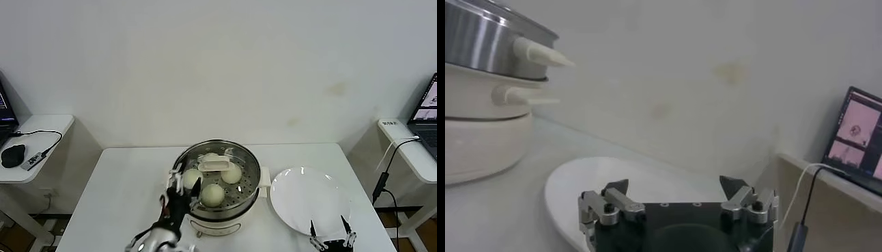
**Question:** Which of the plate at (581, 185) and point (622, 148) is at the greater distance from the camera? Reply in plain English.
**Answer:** Point (622, 148) is farther.

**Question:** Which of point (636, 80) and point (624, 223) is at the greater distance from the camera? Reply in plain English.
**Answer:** Point (636, 80) is farther.

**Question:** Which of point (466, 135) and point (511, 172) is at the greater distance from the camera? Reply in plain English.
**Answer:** Point (511, 172) is farther.

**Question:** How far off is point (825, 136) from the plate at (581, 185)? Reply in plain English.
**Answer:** About 75.1 centimeters.

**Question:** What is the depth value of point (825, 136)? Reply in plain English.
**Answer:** 72.4 centimeters, roughly.

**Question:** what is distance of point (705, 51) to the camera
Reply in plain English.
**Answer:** I'd say 64.6 centimeters.

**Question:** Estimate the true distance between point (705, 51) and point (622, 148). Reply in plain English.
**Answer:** They're about 36.8 centimeters apart.

